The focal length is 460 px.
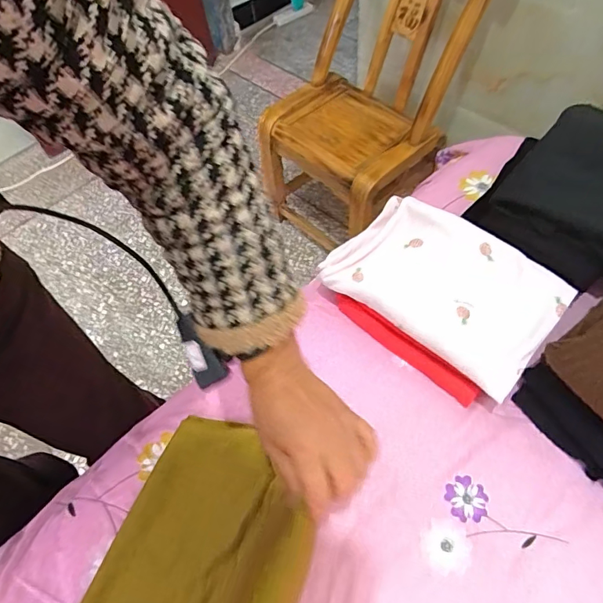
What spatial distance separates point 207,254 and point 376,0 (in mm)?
1037

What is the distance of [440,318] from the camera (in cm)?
53.8

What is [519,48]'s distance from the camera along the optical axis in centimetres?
99.9

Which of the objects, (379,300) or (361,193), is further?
(361,193)

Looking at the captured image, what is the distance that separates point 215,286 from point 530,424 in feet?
1.364

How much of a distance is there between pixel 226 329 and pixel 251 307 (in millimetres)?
27

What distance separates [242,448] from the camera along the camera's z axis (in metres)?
0.528

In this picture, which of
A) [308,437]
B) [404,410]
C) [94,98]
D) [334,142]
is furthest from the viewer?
[334,142]

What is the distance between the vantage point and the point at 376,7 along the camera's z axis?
1103 mm

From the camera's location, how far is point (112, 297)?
1.324 metres

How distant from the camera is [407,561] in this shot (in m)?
0.470

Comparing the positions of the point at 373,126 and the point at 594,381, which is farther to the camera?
the point at 373,126

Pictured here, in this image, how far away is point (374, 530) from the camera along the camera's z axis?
0.486 metres

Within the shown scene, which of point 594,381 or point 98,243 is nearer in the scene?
point 594,381

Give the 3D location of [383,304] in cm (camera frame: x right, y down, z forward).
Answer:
(10.1, 0.4, 56.2)

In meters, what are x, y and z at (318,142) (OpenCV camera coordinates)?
(0.042, -0.390, 1.121)

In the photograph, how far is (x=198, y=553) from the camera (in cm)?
47.9

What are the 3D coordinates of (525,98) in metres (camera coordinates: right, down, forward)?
(0.533, -0.482, 1.086)

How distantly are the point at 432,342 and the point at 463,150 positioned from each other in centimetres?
47.7

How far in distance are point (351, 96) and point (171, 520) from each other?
1.051m

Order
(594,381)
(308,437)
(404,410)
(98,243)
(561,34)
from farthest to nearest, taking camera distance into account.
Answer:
(98,243)
(561,34)
(404,410)
(594,381)
(308,437)

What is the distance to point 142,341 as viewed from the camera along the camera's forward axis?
1.243m

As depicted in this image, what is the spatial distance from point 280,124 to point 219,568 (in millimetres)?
982
